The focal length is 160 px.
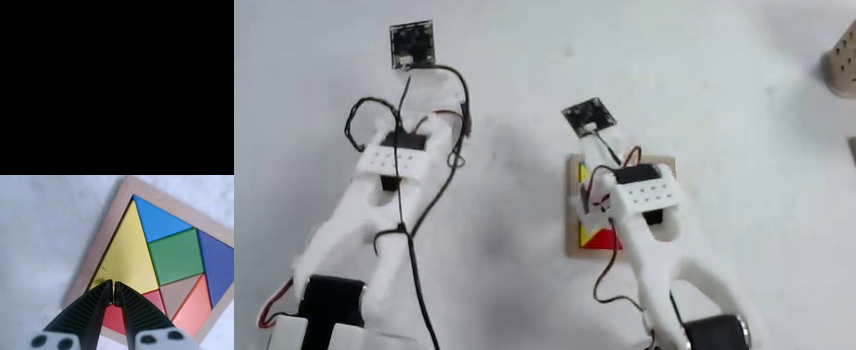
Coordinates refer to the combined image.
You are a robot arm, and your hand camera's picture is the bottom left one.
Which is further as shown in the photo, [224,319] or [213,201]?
[224,319]

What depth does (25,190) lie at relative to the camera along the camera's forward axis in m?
0.118

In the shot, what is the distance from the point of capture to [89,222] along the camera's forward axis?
12.4 centimetres

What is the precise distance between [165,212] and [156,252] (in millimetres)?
29

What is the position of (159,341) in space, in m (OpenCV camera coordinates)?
(0.016, 0.034, 0.070)

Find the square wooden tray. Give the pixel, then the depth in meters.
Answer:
(107,229), 0.124 meters

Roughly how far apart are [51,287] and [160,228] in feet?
0.325

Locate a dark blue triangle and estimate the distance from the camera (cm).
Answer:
(217, 266), 12.4 cm

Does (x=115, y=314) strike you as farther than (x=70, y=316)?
Yes

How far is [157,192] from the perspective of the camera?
11.2cm

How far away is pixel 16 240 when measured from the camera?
0.418 ft

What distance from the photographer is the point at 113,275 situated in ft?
0.419

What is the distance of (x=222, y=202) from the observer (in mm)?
121

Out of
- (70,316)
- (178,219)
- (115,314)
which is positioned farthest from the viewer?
(115,314)

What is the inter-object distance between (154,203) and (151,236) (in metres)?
0.022

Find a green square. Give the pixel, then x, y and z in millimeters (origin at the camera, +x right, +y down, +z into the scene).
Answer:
(175,257), at (40, -4, 122)

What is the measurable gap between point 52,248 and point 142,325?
0.090m

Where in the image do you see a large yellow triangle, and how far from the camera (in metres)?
[128,251], 0.122 metres

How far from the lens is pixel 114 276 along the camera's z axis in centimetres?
12.8

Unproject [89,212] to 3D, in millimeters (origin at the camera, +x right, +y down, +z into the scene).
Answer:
(-23, -38, 122)

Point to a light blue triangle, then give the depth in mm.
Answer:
[157,218], 116 mm

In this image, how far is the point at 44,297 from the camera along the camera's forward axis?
13.9cm
